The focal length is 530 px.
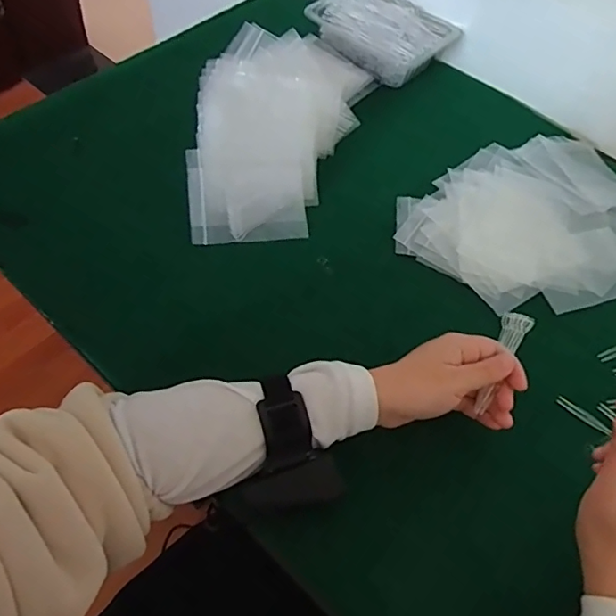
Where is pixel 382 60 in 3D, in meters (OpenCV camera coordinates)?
(0.095, -0.314, 0.670)

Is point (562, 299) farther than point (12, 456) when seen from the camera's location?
Yes

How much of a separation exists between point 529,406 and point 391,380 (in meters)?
0.17

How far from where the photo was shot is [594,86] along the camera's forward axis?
690mm

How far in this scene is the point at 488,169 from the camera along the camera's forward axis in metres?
0.61

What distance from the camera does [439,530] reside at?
0.49 m

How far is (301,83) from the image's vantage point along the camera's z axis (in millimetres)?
602

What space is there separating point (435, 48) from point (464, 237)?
0.919ft

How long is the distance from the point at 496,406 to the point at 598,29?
1.802 feet

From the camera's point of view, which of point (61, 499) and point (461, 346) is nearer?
point (61, 499)

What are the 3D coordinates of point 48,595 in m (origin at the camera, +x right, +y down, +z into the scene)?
(-0.145, 0.161, 0.292)

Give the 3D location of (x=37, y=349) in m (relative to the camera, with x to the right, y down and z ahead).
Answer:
(-0.669, 0.101, 1.292)

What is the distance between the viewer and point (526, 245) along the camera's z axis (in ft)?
1.80

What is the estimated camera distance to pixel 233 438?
1.221 feet

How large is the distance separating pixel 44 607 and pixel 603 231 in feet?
1.96

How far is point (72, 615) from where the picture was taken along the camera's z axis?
30.1 cm

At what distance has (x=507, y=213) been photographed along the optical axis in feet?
1.86

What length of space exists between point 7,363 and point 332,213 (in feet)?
3.48

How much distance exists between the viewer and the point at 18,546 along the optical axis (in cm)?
28.5

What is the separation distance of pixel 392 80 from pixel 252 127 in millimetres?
232

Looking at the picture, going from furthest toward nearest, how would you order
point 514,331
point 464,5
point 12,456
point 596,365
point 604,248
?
point 464,5, point 604,248, point 596,365, point 514,331, point 12,456

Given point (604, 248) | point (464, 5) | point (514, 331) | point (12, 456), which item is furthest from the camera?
point (464, 5)

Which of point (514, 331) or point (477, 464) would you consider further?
point (477, 464)
